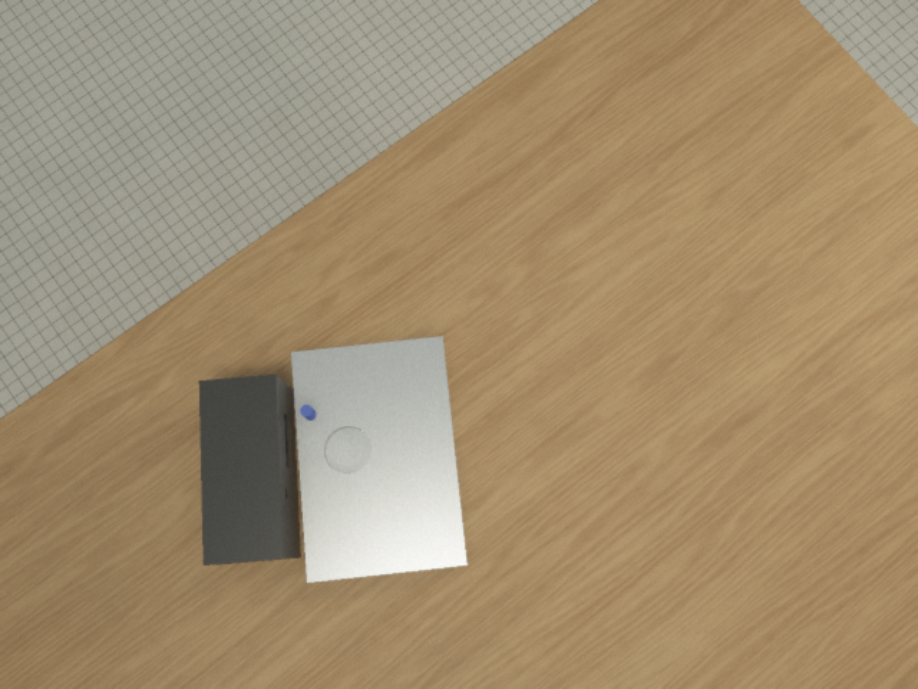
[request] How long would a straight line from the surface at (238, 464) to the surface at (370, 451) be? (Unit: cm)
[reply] about 11.9 cm
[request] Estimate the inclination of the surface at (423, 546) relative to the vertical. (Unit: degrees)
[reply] about 90°
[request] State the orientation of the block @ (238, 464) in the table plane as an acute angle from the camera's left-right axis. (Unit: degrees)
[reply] about 85°
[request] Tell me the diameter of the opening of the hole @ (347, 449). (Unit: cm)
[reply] about 4.1 cm
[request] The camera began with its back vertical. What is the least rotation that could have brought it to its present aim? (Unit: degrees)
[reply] about 77°
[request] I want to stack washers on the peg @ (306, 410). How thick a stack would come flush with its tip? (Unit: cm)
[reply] about 2.4 cm
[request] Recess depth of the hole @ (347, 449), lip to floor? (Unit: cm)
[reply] about 1.1 cm
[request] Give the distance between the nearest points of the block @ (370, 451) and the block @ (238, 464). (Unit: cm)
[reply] about 0.5 cm
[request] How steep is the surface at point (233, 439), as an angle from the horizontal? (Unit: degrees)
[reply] about 0°
